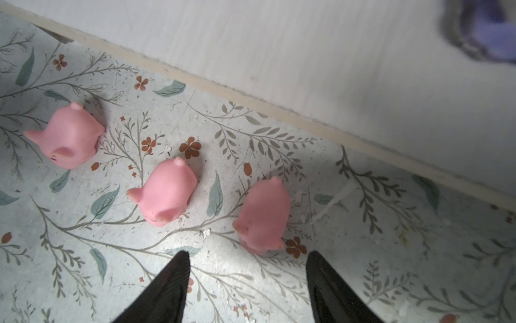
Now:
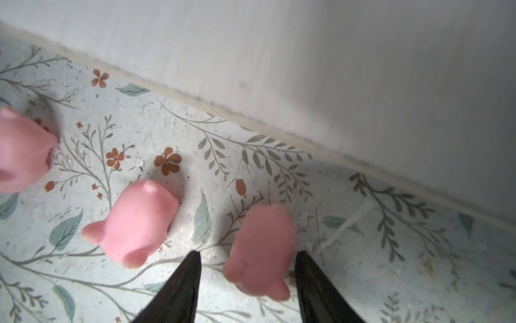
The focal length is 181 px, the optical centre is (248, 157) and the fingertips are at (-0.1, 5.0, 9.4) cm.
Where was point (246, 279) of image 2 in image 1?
[250, 234]
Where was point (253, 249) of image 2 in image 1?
[256, 211]
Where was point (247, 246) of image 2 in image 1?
[252, 208]
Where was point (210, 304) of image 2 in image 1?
[219, 267]
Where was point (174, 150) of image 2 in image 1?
[195, 139]
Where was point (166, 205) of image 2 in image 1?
[189, 177]
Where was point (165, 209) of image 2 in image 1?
[189, 180]
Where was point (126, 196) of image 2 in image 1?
[161, 167]
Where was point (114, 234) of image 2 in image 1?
[150, 196]
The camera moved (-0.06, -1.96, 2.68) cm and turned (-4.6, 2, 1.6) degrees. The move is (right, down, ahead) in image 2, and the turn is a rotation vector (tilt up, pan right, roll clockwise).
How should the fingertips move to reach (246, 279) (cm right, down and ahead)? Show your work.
Match in image 1: (250, 234)
Lens distortion: small
Corrected for the turn = (250, 234) rotated by (4.6, -2, -1.6) degrees = (246, 217)
Parallax in y = 217 - 279 = -62 px
Pixels from centre = 217 - 157 = 60 px
Depth = (focal length × move down - pixels from centre × move ahead) / parallax = (181 × (-1.96) - 60 × 2.68) / (-62) = (-354.76 - 160.8) / (-62) = -515.56 / (-62) = 8.3 cm
Right of the camera ≈ -0.1 cm
Down from the camera ≈ 5.3 cm
Offset = (right, down, depth) - fingertips = (-0.1, 5.3, 8.3) - (-0.1, 5.0, 9.4) = (0.0, 0.3, -1.1) cm
Between the fingers? yes
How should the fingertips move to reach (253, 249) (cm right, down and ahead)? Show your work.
Match in image 1: (256, 211)
Lens distortion: small
Corrected for the turn = (256, 211) rotated by (4.6, -2, -1.6) degrees = (251, 195)
Parallax in y = 195 - 249 = -54 px
Pixels from centre = 195 - 157 = 38 px
Depth = (focal length × move down - pixels from centre × move ahead) / parallax = (181 × (-1.96) - 38 × 2.68) / (-54) = (-354.76 - 101.84) / (-54) = -456.6 / (-54) = 8.5 cm
Right of the camera ≈ 0.2 cm
Down from the camera ≈ 4.0 cm
Offset = (right, down, depth) - fingertips = (0.2, 4.0, 8.5) - (-0.1, 5.0, 9.4) = (0.3, -1.0, -0.9) cm
Between the fingers? maybe
